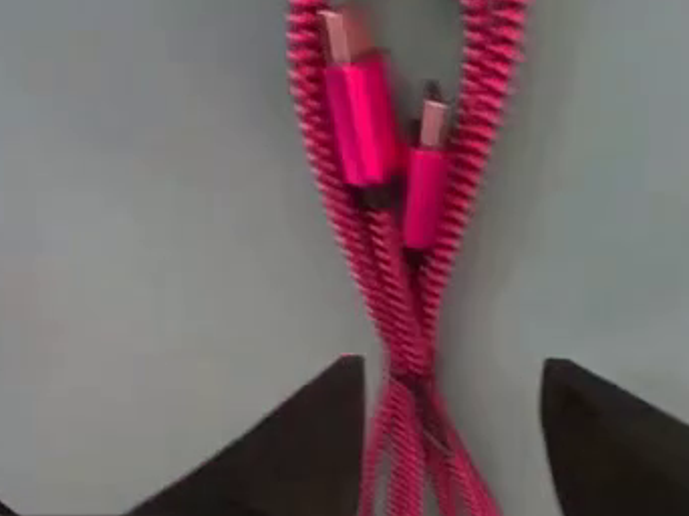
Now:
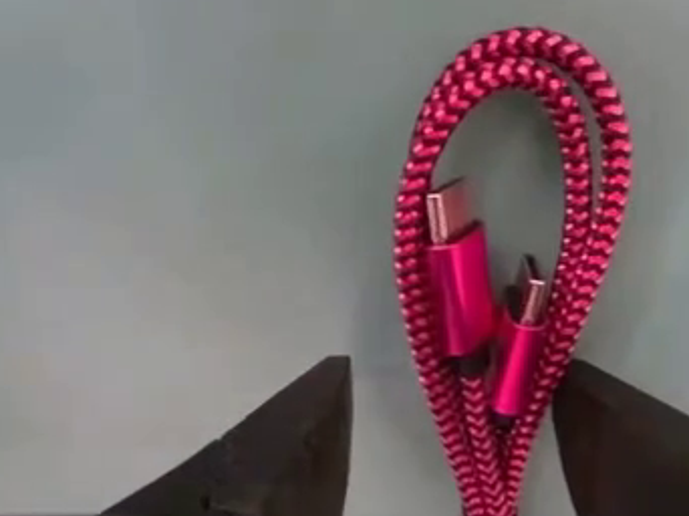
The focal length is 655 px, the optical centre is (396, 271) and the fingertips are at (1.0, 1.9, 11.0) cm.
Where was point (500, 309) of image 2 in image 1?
[404, 142]
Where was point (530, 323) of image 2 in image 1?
[431, 148]
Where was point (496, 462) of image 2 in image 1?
[410, 296]
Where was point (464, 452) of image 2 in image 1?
[377, 289]
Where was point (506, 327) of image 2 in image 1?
[408, 156]
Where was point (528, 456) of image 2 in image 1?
[443, 291]
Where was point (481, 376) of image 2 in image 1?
[387, 210]
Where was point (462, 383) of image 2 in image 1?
[368, 217]
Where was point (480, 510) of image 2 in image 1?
[398, 348]
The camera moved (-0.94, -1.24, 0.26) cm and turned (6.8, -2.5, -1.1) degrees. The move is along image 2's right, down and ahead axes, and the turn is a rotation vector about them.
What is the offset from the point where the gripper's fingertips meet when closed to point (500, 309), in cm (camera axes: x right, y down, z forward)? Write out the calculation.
In image 1: (404, 142)
Lens distortion: small
With the camera's turn undone = (404, 142) rotated by (-6.8, 2.5, 1.1) degrees = (434, 222)
Parallax in y = 222 − 309 = -87 px
Pixels from centre = 222 − 271 = -49 px
Depth = (focal length × move down − pixels from centre × move ahead) ÷ parallax = (655 × (-1.24) − (-49) × 0.26) ÷ (-87) = (-812.2 − (-12.74)) ÷ (-87) = -799.46 ÷ (-87) = 9.2 cm
Right of the camera = (x − centre x) × depth ÷ focal length = (500 − 396) × 9.2 ÷ 655 = 1.5 cm
Down from the camera = (y − centre y) × depth ÷ focal length = (309 − 271) × 9.2 ÷ 655 = 0.5 cm
From the fingertips = (right, down, depth) − fingertips = (1.5, 0.5, 9.2) − (1.0, 1.9, 11.0) = (0.5, -1.4, -1.8) cm
Would closing now pinch that exact spot? no
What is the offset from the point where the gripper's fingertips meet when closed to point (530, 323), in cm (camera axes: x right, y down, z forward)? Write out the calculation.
In image 1: (431, 148)
Lens distortion: small
With the camera's turn undone = (431, 148) rotated by (-6.8, 2.5, 1.1) degrees = (461, 228)
Parallax in y = 228 − 323 = -95 px
Pixels from centre = 228 − 271 = -43 px
Depth = (focal length × move down − pixels from centre × move ahead) ÷ parallax = (655 × (-1.24) − (-43) × 0.26) ÷ (-95) = (-812.2 − (-11.18)) ÷ (-95) = -801.02 ÷ (-95) = 8.4 cm
Right of the camera = (x − centre x) × depth ÷ focal length = (530 − 396) × 8.4 ÷ 655 = 1.7 cm
Down from the camera = (y − centre y) × depth ÷ focal length = (323 − 271) × 8.4 ÷ 655 = 0.7 cm
From the fingertips = (right, down, depth) − fingertips = (1.7, 0.7, 8.4) − (1.0, 1.9, 11.0) = (0.7, -1.2, -2.6) cm
Would closing now pinch that exact spot? no
